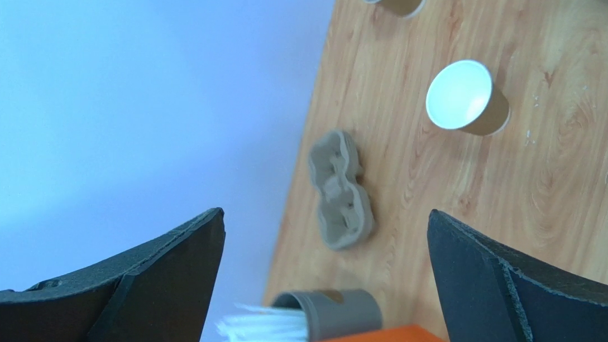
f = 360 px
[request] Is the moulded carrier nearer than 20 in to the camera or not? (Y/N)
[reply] N.
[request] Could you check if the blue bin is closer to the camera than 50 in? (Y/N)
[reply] No blue bin in this image.
